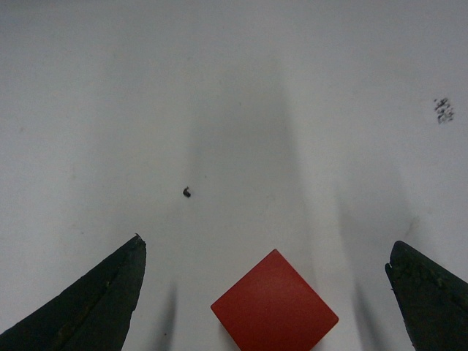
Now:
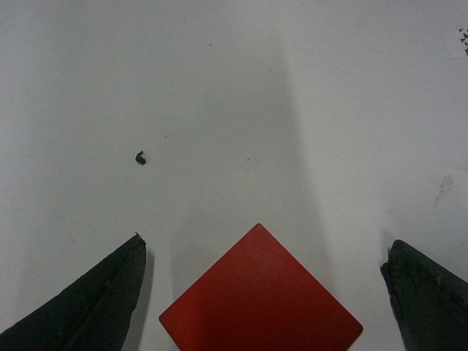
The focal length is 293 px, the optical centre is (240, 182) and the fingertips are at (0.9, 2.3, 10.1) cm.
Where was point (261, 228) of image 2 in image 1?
[276, 252]
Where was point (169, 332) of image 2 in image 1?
[217, 317]
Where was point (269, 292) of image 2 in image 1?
[281, 295]
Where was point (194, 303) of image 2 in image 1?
[232, 300]
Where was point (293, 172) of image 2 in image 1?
[300, 208]
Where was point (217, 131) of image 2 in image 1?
[244, 176]
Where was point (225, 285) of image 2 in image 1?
[252, 292]
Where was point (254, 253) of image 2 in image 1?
[271, 270]
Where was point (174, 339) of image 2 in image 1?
[221, 321]
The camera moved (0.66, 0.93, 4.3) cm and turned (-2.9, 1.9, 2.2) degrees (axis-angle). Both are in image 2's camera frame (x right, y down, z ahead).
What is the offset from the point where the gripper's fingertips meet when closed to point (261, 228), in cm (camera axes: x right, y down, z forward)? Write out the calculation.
Match in image 1: (276, 252)
Lens distortion: small
With the camera's turn undone = (276, 252) rotated by (2.9, -1.9, -2.2) degrees = (268, 235)
Parallax in x = 268 − 261 = 7 px, too small to triangulate
Estimated depth ≈ 10.5 cm
Right of the camera = (x − centre x) × depth ÷ focal length = (261 − 240) × 10.5 ÷ 293 = 0.8 cm
Down from the camera = (y − centre y) × depth ÷ focal length = (228 − 182) × 10.5 ÷ 293 = 1.6 cm
From the fingertips = (right, down, depth) − fingertips = (0.8, 1.6, 10.5) − (0.9, 2.3, 10.1) = (-0.1, -0.7, 0.4) cm
Between the fingers? maybe
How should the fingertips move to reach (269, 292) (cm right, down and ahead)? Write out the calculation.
Match in image 1: (281, 295)
Lens distortion: small, but the parallax is too slight for a reliable depth
Estimated depth ≈ 8.2 cm
Right of the camera = (x − centre x) × depth ÷ focal length = (269 − 240) × 8.2 ÷ 293 = 0.8 cm
Down from the camera = (y − centre y) × depth ÷ focal length = (292 − 182) × 8.2 ÷ 293 = 3.1 cm
From the fingertips = (right, down, depth) − fingertips = (0.8, 3.1, 8.2) − (0.9, 2.3, 10.1) = (-0.1, 0.8, -1.9) cm
Between the fingers? yes
